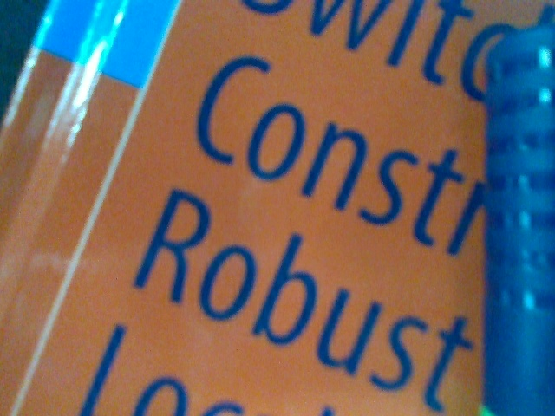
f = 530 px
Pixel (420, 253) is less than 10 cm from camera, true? Yep.
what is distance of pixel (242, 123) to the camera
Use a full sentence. Pixel (242, 123) lies at roughly 6.1 cm from the camera.
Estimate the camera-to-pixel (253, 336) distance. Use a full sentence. In this image, the depth of pixel (253, 336) is roughly 6.2 cm.
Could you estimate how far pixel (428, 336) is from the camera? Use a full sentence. From where the picture was taken, pixel (428, 336) is about 6.2 cm away.
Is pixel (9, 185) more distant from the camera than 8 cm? Nope.
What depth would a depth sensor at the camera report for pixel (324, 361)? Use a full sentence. Pixel (324, 361) lies at roughly 6.2 cm from the camera.
